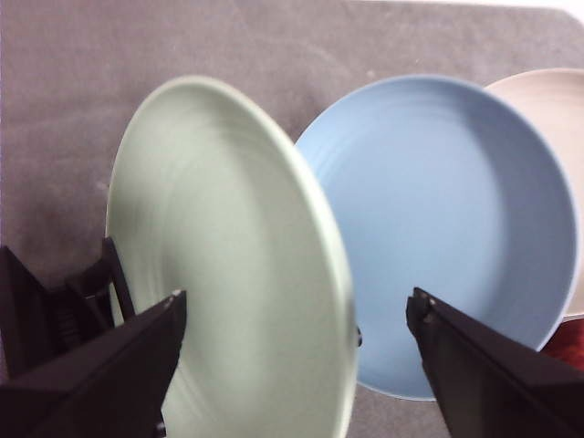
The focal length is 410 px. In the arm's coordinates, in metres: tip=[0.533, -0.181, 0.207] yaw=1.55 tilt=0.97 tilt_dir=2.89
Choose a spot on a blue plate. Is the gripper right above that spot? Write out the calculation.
Blue plate: pixel (447, 192)
Spot straight below the gripper: (246, 362)
Offset right in the picture: about 0.121 m
Offset up in the picture: about 0.112 m
Picture right, in the arm's axes = (cos(yaw), sin(yaw)) = (cos(1.55), sin(1.55)) = (0.021, 1.000)
Picture up, in the arm's axes = (-sin(yaw), cos(yaw)) = (-1.000, 0.021)
Move = offset right * picture right + offset up * picture up = 0.121 * (0.021, 1.000) + 0.112 * (-1.000, 0.021) = (-0.109, 0.123) m
Goal = tip + move = (0.533, -0.181) + (-0.109, 0.123) = (0.424, -0.058) m
Length of the move = sqrt((-0.109)^2 + 0.123^2) = 0.164 m
Lined up (within 0.02 m)? 0.164 >= 0.02, so no
